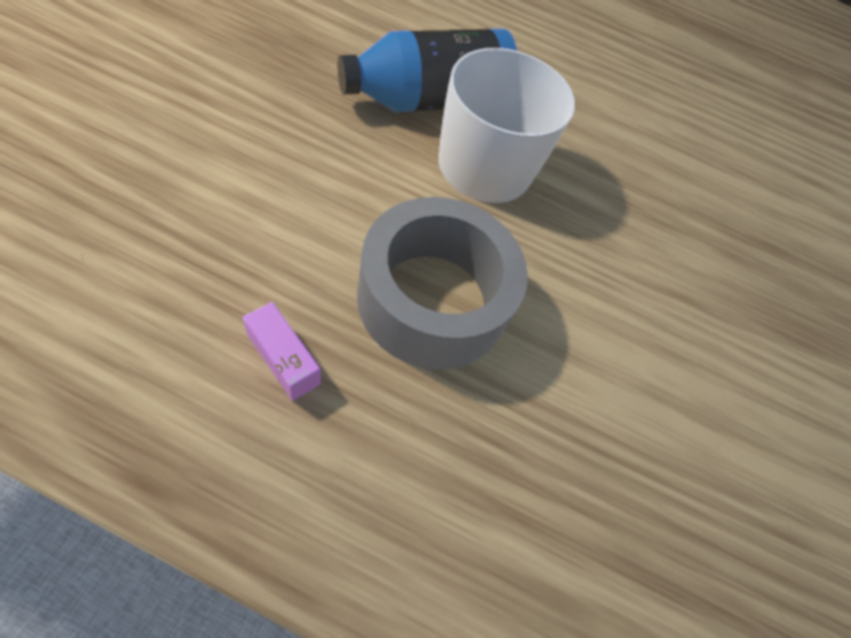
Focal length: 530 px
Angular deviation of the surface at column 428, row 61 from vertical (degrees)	51
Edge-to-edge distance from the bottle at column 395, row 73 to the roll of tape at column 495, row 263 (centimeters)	12.0
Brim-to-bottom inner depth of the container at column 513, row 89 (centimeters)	7.5
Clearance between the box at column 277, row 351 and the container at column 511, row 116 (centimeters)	18.2
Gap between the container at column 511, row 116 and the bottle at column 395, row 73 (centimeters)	0.8
